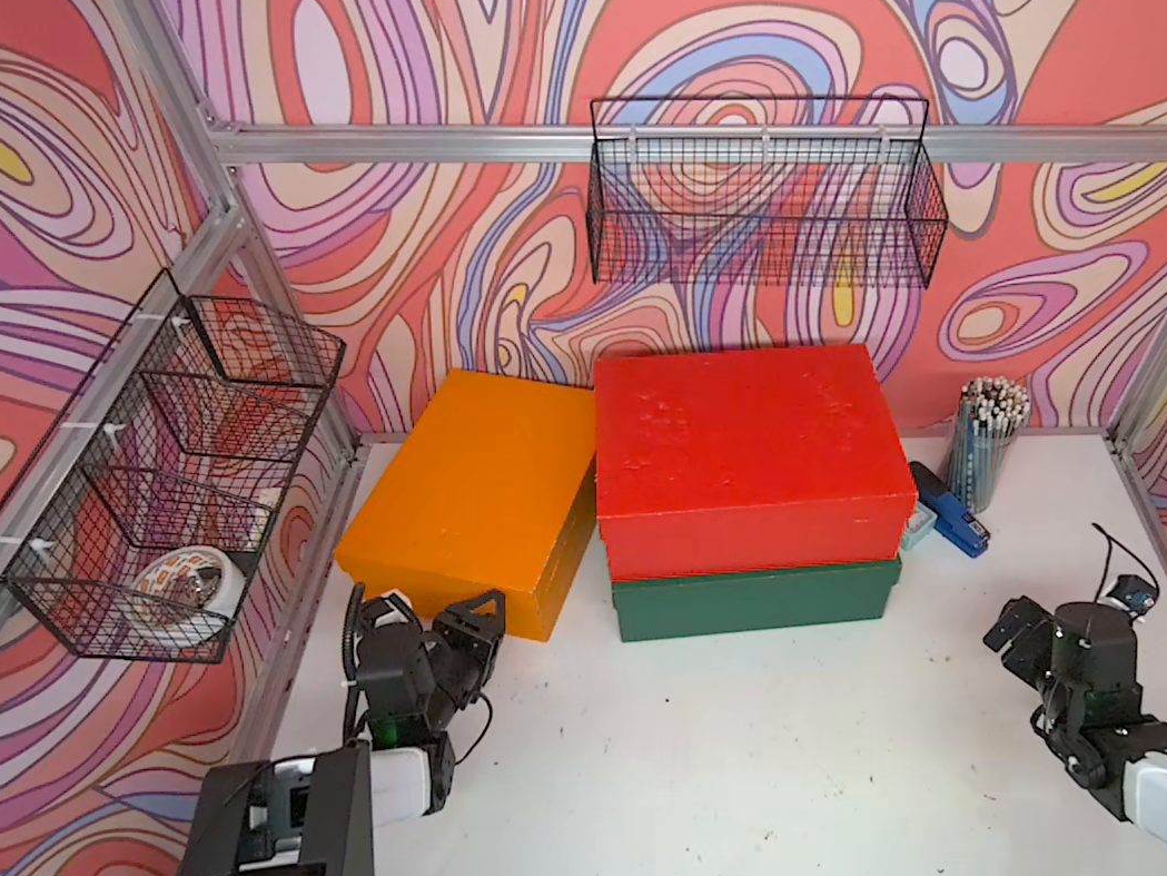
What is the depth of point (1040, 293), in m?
1.093
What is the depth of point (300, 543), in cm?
114.5
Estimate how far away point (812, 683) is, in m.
0.979
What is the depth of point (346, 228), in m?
1.006
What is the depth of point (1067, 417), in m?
1.269
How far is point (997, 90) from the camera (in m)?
0.896
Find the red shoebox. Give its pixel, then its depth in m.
(703, 458), 0.887 m
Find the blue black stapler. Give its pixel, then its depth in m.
(949, 513), 1.093 m
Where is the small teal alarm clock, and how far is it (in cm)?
(922, 520), 109.3 cm
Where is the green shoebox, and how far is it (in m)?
(861, 592), 0.943 m
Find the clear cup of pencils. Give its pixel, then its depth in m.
(992, 410), 1.007 m
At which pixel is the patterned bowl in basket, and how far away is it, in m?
(179, 600), 0.711 m
